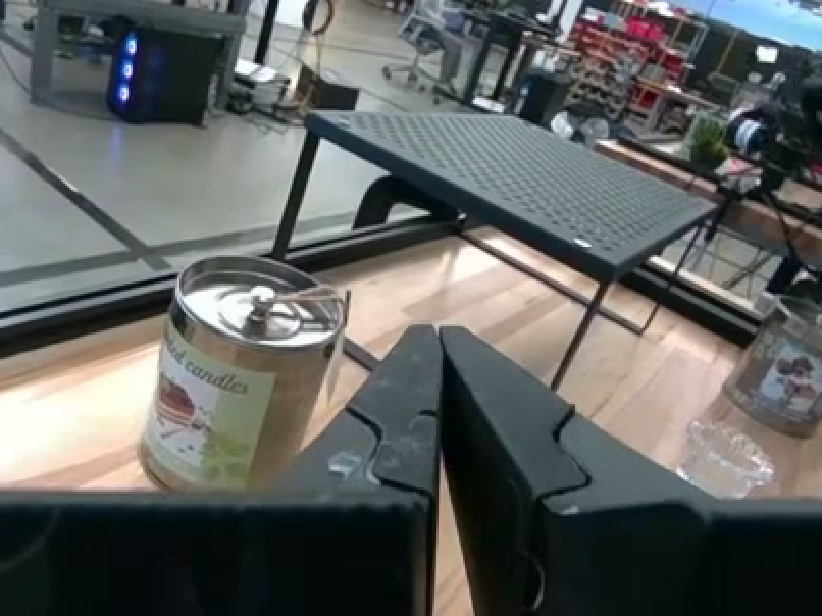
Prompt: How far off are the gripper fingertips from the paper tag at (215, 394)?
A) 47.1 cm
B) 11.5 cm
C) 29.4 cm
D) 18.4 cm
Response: D)

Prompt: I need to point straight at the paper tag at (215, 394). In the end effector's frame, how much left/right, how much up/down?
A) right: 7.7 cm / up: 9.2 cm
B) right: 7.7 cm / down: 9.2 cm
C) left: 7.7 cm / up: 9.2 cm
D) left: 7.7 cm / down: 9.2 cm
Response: D)

